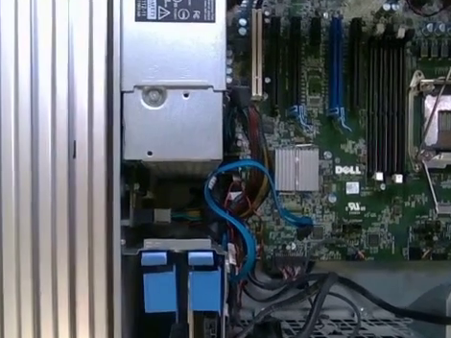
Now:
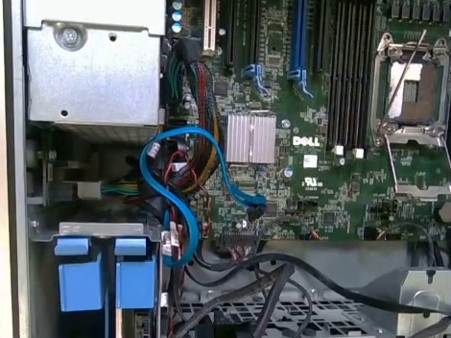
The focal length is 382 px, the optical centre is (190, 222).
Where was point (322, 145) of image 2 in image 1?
[363, 173]
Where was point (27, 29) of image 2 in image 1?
[123, 92]
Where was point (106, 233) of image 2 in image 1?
[180, 248]
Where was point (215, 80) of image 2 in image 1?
[263, 120]
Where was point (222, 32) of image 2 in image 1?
[267, 80]
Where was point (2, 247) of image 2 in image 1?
[81, 269]
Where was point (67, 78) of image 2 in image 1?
[152, 126]
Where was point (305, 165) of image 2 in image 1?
[348, 191]
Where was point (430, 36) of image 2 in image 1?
out of view
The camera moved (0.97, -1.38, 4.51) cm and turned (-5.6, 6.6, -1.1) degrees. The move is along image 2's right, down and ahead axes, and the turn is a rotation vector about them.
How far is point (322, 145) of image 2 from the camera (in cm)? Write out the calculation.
Same point in image 1: (363, 173)
Lens distortion: small
Without the rotation = (363, 173) rotated by (5.6, -6.6, 1.1) degrees = (316, 140)
Shift in x = 316 - 322 = -6 px, too small to triangulate
Depth ~ 35.4 cm
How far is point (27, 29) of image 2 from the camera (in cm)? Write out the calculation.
Same point in image 1: (123, 92)
Lens distortion: small
Without the rotation = (123, 92) rotated by (5.6, -6.6, 1.1) degrees = (76, 43)
Shift in x = 76 - 27 = 49 px
Pixels from centre = 76 - 190 = -114 px
Depth = (focal length * move right - pixels from centre * move ahead) / shift = (382 * 0.97 - (-114) * 4.51) / 49 = (370.54 - (-514.14)) / 49 = 884.68 / 49 = 18.1 cm
